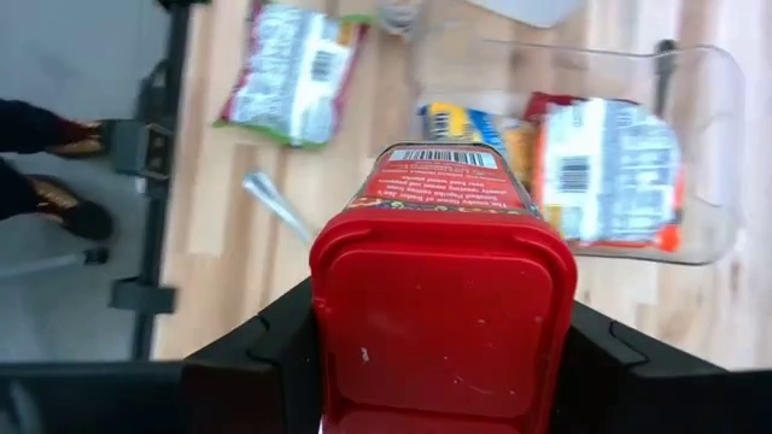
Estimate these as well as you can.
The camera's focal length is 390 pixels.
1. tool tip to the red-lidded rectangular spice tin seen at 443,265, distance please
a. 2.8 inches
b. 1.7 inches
b
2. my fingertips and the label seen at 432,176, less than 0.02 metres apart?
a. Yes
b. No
b
